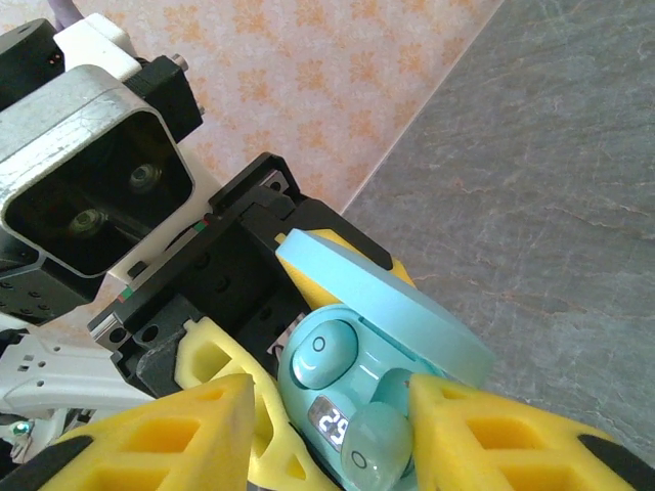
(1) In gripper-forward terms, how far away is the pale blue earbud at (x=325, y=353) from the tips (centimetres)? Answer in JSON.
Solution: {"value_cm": 1.1}
